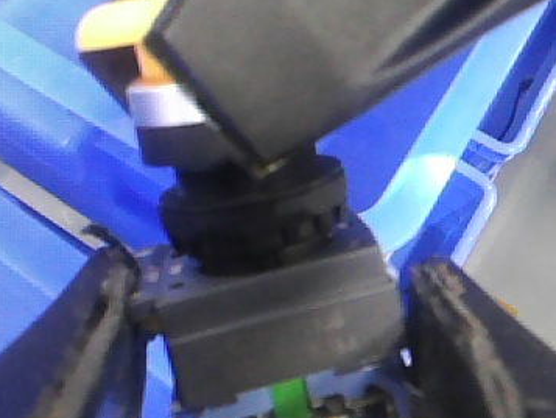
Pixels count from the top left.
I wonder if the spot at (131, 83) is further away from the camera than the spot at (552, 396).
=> yes
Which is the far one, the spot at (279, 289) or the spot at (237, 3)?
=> the spot at (279, 289)
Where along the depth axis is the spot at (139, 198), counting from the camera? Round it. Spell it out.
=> eleven inches
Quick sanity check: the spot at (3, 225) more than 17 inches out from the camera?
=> no
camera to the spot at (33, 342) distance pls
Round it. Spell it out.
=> three inches
